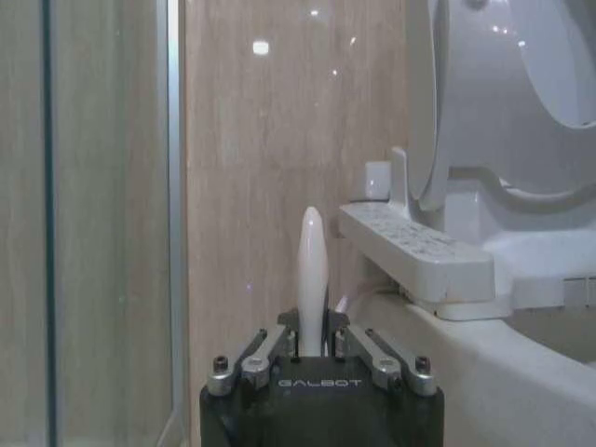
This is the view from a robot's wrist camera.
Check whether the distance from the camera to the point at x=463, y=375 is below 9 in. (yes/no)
No
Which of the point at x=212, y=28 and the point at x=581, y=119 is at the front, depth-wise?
point at x=581, y=119
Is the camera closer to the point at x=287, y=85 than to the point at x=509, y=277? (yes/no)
No
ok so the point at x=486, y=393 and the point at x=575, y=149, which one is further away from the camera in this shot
point at x=575, y=149
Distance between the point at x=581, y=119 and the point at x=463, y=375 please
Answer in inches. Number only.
15.9
